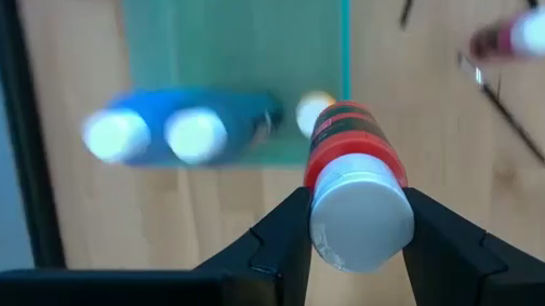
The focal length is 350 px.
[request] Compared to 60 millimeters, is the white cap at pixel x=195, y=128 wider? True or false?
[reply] false
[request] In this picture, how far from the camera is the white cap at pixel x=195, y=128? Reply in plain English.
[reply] Close to 195 millimeters.
